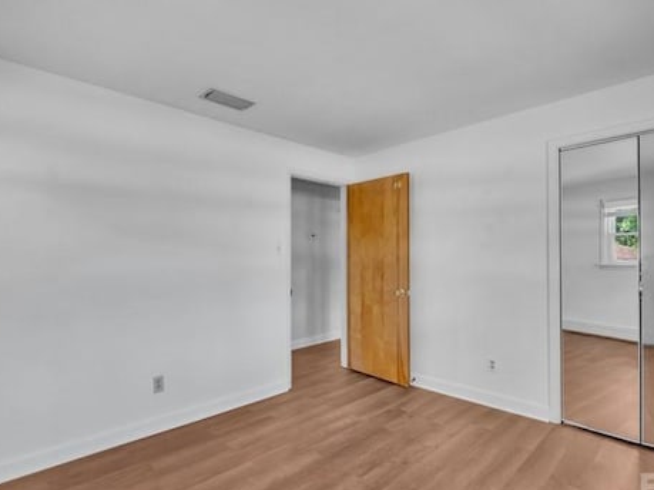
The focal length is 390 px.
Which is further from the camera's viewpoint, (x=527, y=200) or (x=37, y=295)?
(x=527, y=200)

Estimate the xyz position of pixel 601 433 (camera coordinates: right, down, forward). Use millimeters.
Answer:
(1984, 1365, 2722)

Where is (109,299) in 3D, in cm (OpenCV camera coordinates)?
(-154, 39, 274)

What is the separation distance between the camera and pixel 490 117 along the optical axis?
3383 mm

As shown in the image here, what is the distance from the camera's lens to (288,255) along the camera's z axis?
3.86 m

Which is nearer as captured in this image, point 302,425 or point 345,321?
point 302,425

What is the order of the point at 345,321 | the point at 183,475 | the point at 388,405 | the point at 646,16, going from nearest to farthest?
the point at 646,16 < the point at 183,475 < the point at 388,405 < the point at 345,321

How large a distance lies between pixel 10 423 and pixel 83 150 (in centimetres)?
177

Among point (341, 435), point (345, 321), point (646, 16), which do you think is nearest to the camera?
point (646, 16)

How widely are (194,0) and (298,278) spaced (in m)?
4.16

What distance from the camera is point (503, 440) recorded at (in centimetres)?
269

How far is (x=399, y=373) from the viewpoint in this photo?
3.88m

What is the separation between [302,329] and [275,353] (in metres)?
1.95

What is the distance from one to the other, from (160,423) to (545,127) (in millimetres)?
3807

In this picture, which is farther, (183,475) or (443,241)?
(443,241)

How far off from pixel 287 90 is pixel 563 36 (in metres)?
1.73

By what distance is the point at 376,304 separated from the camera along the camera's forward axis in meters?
4.16

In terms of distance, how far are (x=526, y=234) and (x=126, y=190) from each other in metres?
3.14

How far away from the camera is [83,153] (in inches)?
105

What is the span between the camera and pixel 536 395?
3.06m

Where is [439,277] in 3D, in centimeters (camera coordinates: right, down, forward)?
(111, 32, 377)

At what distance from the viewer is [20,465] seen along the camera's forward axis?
233 centimetres

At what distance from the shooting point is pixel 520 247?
3.19 m
